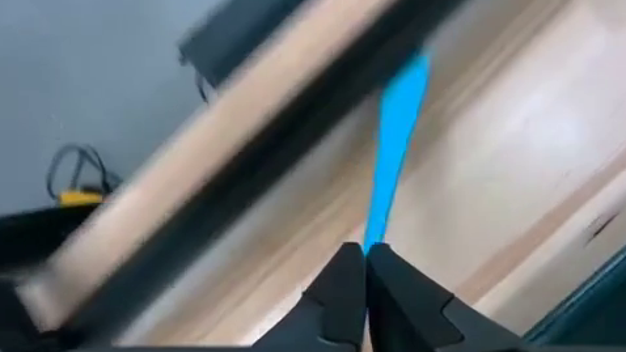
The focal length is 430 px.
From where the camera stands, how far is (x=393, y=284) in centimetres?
7.9

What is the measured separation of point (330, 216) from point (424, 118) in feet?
0.188

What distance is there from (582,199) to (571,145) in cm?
2.3

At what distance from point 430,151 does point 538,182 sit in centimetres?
4.7

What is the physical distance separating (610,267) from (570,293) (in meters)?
0.020

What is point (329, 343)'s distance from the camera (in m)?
0.059

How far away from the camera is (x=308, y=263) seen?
0.184m

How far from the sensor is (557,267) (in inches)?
6.73

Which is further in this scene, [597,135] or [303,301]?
[597,135]

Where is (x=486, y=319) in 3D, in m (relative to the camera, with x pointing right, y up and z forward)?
(0.027, -0.023, 0.065)

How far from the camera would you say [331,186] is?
180 mm

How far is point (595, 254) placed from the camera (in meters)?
0.169

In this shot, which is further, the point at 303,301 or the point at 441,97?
the point at 441,97

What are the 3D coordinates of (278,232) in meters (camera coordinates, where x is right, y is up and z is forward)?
(-0.015, -0.024, 0.184)

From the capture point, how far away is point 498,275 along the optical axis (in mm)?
174

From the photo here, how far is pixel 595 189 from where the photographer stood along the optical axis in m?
0.169
